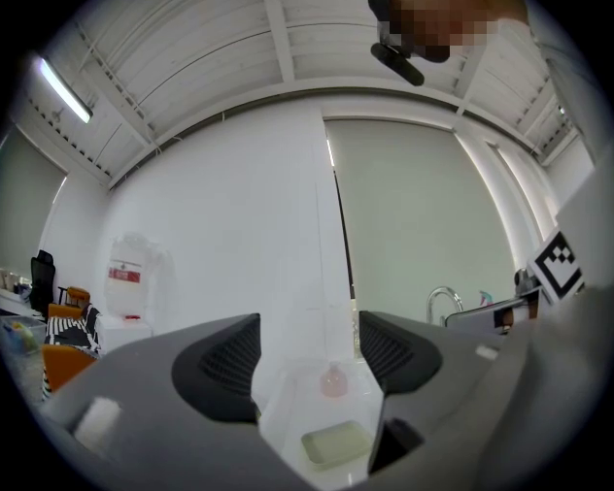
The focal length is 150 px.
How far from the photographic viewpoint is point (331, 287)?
50.7 centimetres

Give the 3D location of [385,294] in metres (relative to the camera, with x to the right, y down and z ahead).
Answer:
(0.363, 0.229, 0.614)

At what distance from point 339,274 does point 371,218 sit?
40.4 centimetres

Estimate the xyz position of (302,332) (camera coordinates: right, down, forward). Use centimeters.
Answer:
(-1.6, 30.2, 46.5)

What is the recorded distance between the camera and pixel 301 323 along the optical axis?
0.475m

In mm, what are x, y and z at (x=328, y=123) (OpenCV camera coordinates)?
(187, -1081, 1070)

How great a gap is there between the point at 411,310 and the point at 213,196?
3.923 feet

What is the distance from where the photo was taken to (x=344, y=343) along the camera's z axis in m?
0.436

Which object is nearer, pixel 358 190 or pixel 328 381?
pixel 328 381

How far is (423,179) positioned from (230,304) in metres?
1.327

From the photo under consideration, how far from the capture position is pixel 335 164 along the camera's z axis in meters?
0.890

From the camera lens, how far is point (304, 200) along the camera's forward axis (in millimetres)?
646

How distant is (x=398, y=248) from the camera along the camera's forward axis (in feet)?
2.211

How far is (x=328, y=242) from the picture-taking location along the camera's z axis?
56.6 cm

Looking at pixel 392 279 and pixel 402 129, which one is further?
pixel 402 129

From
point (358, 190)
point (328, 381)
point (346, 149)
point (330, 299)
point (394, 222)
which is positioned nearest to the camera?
point (328, 381)

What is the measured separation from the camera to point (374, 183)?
2.667ft

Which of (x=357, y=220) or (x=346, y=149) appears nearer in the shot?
(x=357, y=220)

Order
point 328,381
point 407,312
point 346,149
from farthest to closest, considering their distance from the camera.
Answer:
1. point 346,149
2. point 407,312
3. point 328,381

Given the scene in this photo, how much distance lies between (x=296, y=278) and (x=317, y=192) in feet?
1.303

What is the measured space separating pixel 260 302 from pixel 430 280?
2.653ft

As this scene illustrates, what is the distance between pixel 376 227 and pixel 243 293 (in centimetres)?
70.1

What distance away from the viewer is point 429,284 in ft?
1.960
